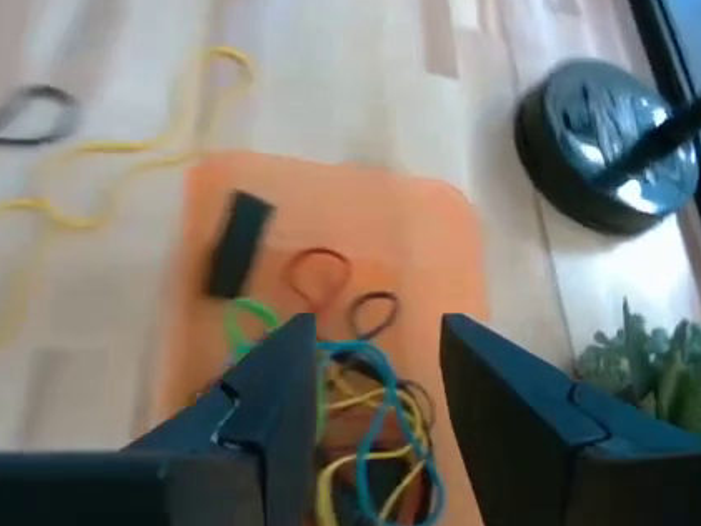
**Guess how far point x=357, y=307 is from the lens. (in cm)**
27.2

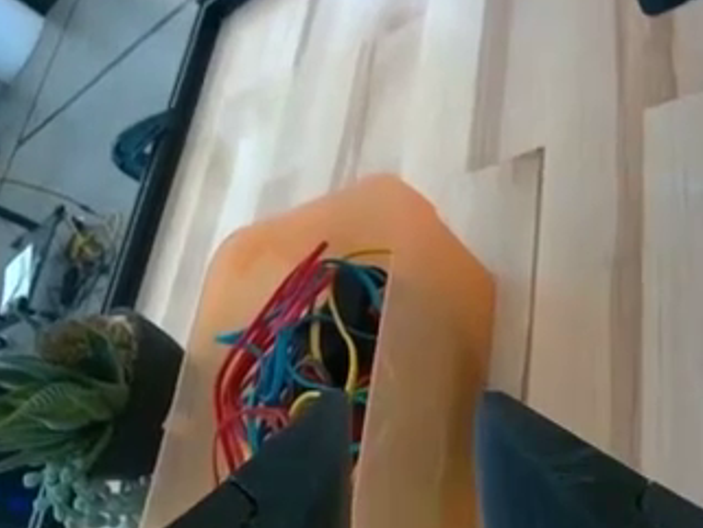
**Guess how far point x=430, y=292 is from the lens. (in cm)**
25.9

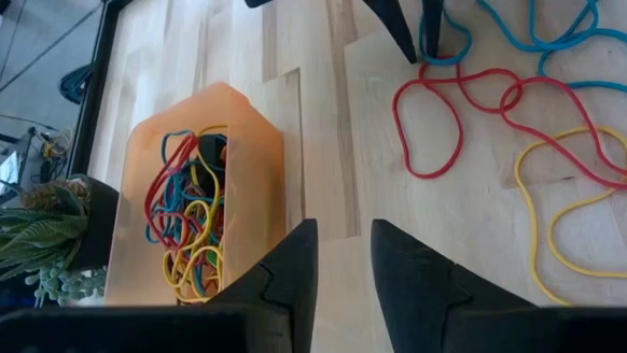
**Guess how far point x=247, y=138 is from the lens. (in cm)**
24.7

